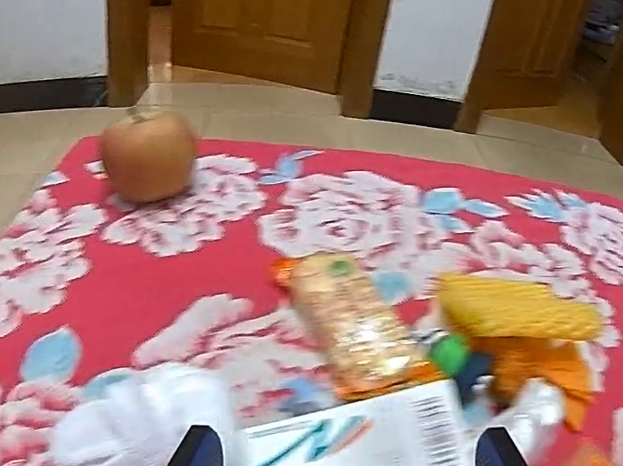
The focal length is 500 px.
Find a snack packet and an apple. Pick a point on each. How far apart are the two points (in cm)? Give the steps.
Snack packet: pixel (353, 323), depth ≈ 24.7 cm
Apple: pixel (148, 154), depth ≈ 28.9 cm
Difference in the image plane ≈ 17.0 cm
Depth difference = 28.9 - 24.7 = 4.2 cm
Distance = √(difference in the image plane² + depth difference²) = √(17.0² + 4.2²) = 17.5 cm
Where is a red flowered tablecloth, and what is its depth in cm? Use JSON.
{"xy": [55, 291], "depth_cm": 25.3}
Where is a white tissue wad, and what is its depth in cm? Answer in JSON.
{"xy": [144, 427], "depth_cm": 16.5}
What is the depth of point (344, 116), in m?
1.768
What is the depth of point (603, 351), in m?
0.295
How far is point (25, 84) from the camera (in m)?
1.427
